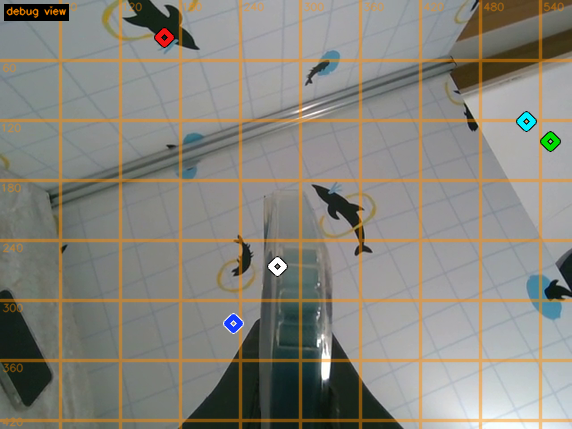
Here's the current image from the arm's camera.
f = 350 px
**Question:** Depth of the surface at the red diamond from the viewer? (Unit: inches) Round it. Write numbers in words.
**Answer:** nineteen inches

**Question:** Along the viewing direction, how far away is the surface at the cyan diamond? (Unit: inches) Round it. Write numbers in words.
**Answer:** fifty-six inches

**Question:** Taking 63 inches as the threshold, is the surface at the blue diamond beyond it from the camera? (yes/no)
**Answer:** no

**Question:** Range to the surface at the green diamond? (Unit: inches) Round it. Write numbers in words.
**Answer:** sixty inches

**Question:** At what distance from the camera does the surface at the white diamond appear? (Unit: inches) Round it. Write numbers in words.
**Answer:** three inches

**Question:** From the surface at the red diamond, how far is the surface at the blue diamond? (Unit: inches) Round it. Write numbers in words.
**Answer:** twenty inches

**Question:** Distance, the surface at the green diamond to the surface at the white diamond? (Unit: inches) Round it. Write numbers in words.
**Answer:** seventy-five inches

